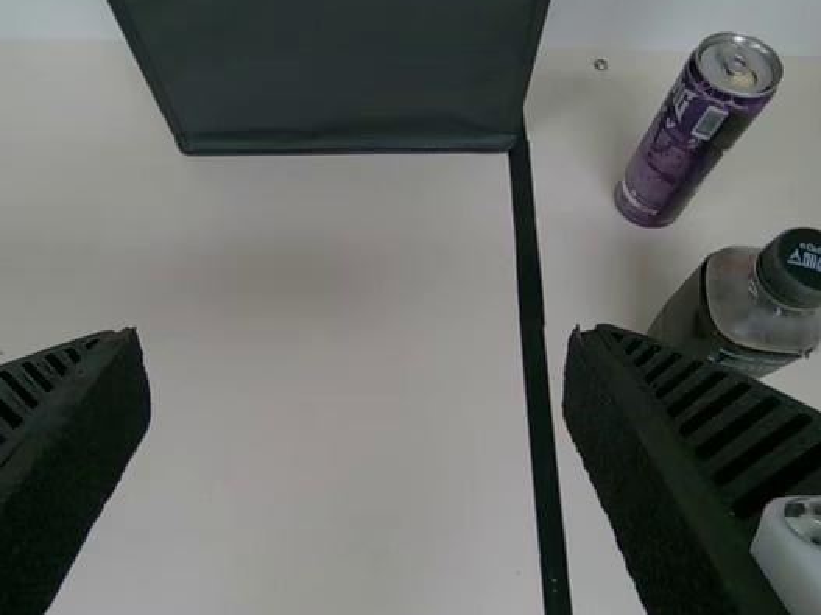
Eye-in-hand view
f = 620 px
Question: Depth to the bottle, please. Measure in cm.
Answer: 33 centimeters.

Question: what length is the purple can
Measure in cm.
Answer: 16 centimeters.

Question: For my lab report, what is the width of the purple can in cm?
Answer: 5 centimeters.

Question: How far is the black cap at pixel column 806, row 267 to the bottle at pixel column 747, row 313 in cm?
Answer: 4 centimeters.

